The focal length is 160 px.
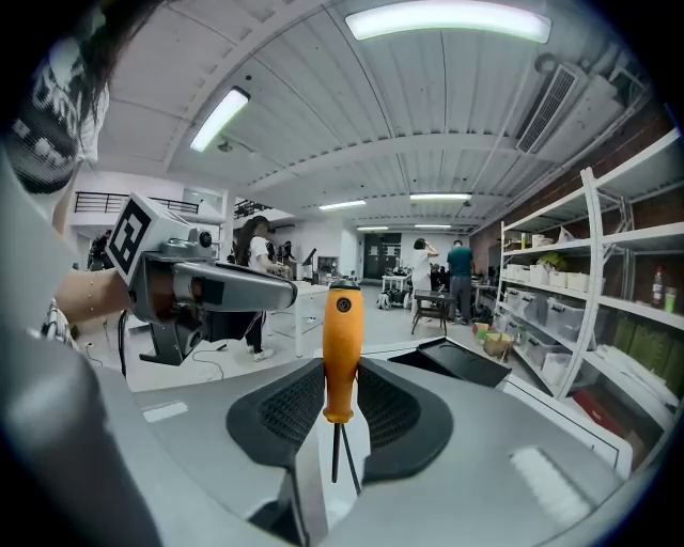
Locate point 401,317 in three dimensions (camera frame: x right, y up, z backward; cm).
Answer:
(125.4, -85.5, -320.8)

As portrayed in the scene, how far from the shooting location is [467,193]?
236.7 centimetres

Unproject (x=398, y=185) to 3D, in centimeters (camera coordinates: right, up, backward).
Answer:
(126.0, 204.3, -319.5)

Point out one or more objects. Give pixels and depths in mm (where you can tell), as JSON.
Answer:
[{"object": "screwdriver", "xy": [342, 352]}, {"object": "low dark box", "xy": [454, 360], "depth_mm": 368}]

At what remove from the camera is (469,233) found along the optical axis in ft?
15.64

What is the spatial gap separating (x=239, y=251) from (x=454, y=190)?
428.0 centimetres

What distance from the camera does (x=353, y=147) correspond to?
2.10 meters

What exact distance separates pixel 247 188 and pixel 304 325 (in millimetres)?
3444

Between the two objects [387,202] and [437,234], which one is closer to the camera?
[387,202]

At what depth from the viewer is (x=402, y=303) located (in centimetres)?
403.1

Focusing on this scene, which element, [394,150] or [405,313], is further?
[405,313]

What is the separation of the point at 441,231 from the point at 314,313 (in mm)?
4933

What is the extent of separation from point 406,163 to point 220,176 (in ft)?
12.42

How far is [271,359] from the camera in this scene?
5.290 ft

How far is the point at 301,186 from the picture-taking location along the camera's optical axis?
345.9cm

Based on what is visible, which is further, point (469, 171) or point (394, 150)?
point (469, 171)

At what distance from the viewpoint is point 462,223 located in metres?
4.60

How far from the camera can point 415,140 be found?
5.592 ft
